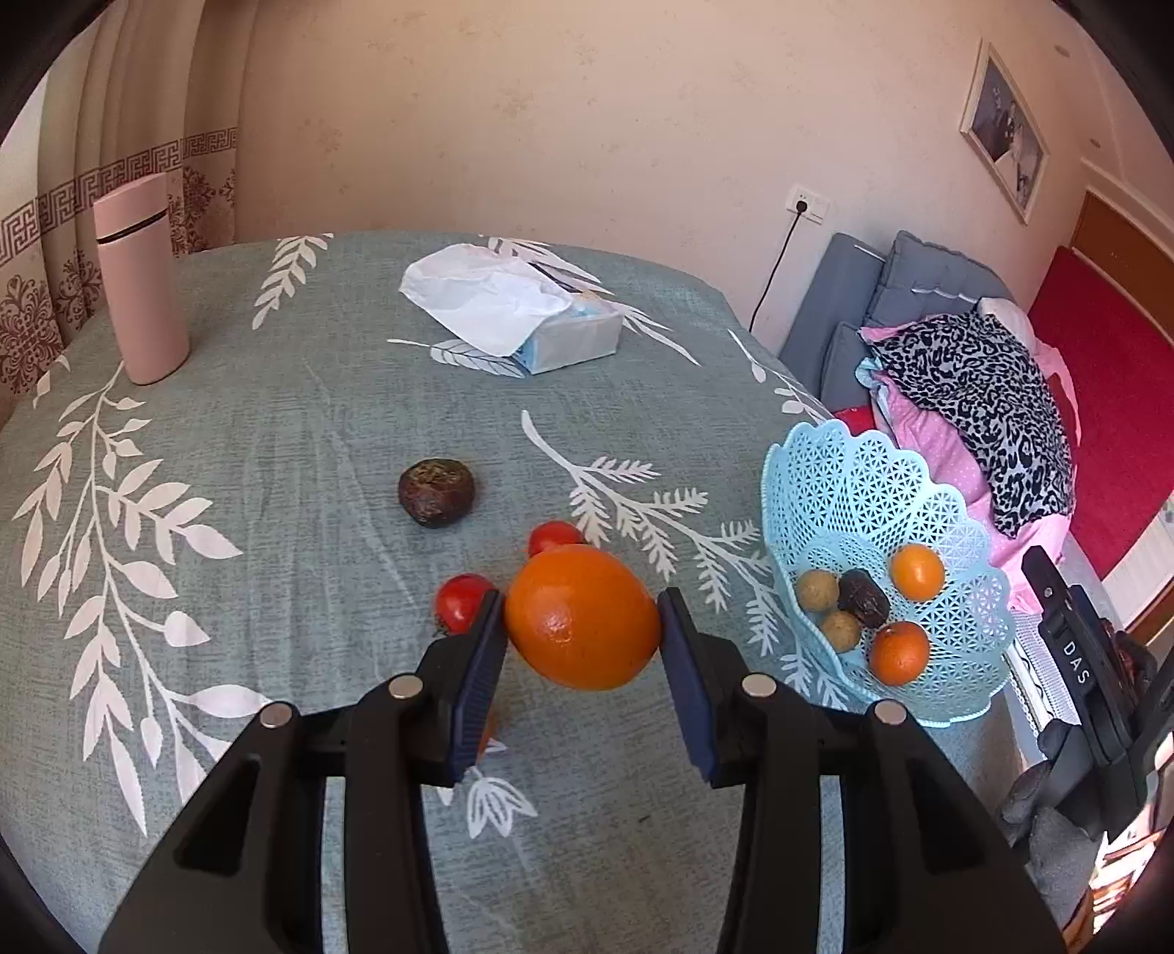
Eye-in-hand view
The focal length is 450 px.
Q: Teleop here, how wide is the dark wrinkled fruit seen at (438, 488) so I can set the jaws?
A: about 39 mm
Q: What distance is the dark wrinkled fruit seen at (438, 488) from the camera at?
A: about 214 mm
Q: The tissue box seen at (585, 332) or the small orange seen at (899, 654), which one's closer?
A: the small orange
